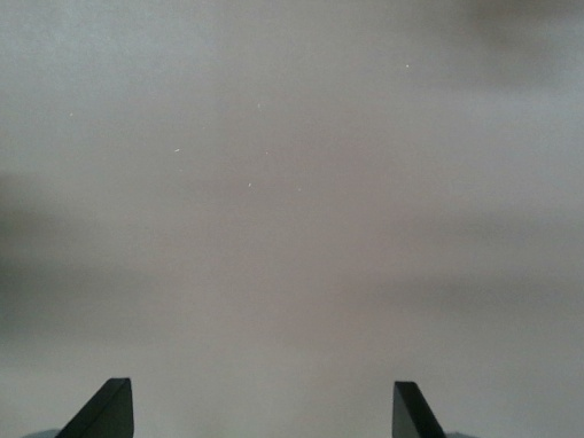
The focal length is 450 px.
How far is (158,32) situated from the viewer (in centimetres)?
50.0

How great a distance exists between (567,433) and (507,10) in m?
0.561

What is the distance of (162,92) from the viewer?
515 millimetres

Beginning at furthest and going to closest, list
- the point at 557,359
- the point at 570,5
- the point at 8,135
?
the point at 557,359
the point at 8,135
the point at 570,5

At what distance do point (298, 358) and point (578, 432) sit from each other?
1.336 ft

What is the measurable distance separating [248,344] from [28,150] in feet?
1.196

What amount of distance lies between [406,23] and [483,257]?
29.2 cm

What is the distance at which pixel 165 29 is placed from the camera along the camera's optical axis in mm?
499

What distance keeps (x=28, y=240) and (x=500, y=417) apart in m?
0.675

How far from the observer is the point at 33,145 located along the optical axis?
53.5 cm

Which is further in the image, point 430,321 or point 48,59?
point 430,321

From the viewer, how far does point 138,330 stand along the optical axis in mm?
590

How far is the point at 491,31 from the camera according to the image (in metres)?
0.487

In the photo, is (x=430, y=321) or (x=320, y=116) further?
(x=430, y=321)

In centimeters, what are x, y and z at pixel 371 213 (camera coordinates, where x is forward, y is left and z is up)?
(54.1, -9.7, 0.6)

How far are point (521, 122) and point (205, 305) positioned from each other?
44.4 cm

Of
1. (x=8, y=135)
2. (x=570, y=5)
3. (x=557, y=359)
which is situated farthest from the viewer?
(x=557, y=359)

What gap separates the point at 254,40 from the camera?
49.9 centimetres

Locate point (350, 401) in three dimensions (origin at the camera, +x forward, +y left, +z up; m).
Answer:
(0.604, -0.081, -0.253)

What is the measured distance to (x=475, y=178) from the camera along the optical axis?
526mm

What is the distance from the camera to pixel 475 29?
0.488 metres

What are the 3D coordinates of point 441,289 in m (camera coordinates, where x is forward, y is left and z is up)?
(0.561, -0.190, -0.090)
